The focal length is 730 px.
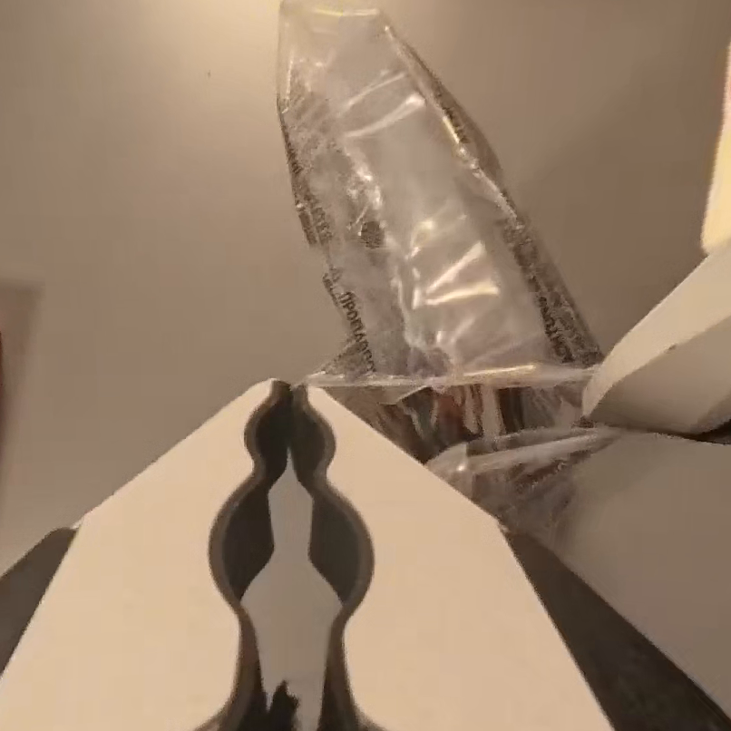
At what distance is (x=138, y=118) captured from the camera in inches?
13.68

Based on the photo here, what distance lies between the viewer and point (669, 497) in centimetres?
29.1

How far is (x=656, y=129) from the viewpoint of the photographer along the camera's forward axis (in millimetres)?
314

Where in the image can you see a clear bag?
(428, 238)

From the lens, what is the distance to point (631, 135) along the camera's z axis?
31.5cm

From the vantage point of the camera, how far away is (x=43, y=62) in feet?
1.176

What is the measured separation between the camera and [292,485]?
1.023ft

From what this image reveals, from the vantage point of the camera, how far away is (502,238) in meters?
0.147

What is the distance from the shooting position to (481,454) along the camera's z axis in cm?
14.0
